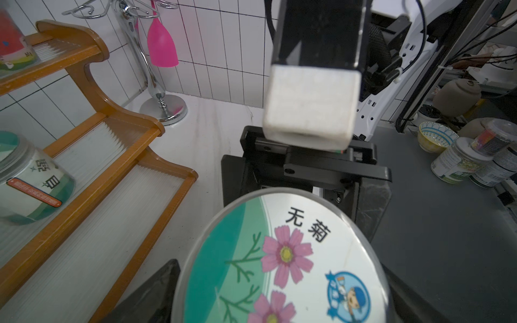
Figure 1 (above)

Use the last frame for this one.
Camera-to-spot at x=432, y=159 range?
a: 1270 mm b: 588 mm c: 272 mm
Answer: b: 588 mm
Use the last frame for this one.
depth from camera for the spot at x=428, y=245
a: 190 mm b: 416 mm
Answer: b: 416 mm
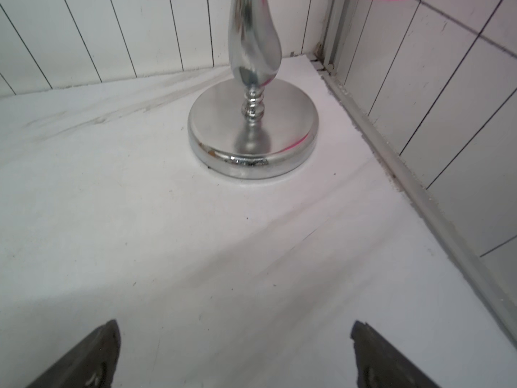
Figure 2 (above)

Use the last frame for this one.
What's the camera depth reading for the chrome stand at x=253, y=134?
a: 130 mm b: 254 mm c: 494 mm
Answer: b: 254 mm
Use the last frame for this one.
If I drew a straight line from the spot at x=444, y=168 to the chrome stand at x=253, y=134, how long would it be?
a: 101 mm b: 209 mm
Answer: b: 209 mm
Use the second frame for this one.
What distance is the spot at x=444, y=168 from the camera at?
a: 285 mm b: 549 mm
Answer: a: 285 mm
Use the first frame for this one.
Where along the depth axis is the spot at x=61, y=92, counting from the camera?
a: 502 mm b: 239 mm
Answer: a: 502 mm
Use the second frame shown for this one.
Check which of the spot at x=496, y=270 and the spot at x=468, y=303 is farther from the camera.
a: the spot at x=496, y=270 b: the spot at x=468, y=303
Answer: a: the spot at x=496, y=270
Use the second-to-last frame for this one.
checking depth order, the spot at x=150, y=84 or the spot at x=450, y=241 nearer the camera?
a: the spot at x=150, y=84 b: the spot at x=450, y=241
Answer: b: the spot at x=450, y=241
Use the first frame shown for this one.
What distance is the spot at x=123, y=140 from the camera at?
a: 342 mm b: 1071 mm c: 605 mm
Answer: a: 342 mm
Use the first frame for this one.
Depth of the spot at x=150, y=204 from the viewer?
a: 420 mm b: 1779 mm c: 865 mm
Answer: a: 420 mm
